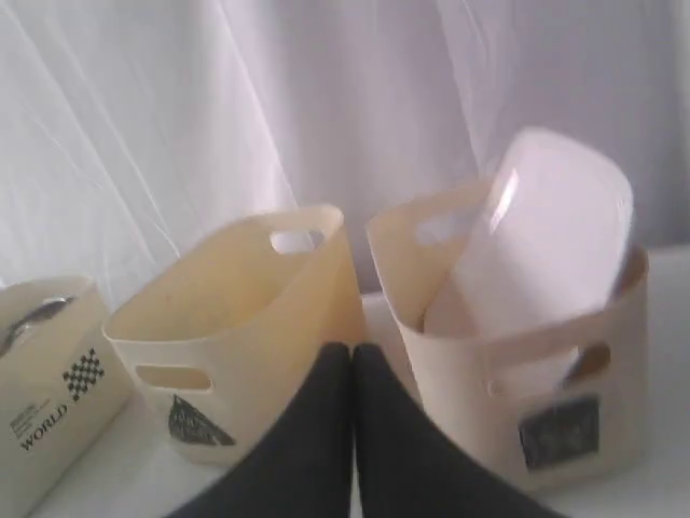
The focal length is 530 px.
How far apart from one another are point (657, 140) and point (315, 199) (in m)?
0.420

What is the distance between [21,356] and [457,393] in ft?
1.193

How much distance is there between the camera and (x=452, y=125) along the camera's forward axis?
64.5 centimetres

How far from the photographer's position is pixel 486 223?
55.7cm

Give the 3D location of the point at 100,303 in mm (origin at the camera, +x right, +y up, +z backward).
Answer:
(-250, -71, -552)

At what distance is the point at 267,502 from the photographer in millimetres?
61

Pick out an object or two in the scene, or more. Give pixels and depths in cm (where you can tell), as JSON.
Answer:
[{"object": "triangle bin", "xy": [249, 313]}, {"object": "square bin", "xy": [474, 368], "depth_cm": 33.6}]

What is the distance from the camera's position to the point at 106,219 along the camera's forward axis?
73.6 centimetres

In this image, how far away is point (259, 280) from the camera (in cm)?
65.0

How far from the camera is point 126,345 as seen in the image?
0.420 m

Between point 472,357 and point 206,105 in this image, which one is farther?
point 206,105

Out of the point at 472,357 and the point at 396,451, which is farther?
the point at 472,357

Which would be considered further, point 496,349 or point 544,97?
point 544,97

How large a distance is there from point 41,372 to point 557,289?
445 mm

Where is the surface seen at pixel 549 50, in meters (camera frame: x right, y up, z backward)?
(0.232, 0.209, -0.605)

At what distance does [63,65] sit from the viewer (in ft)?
2.131

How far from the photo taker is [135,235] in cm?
74.3

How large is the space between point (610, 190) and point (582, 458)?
186 millimetres
